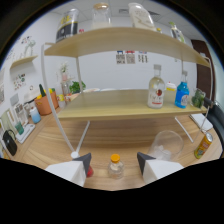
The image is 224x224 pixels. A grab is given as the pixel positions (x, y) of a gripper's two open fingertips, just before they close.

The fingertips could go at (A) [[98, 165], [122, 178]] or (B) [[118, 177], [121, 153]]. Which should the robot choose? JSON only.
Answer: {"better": "B", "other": "slips"}

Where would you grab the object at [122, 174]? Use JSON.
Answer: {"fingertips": [[102, 161], [126, 172]]}

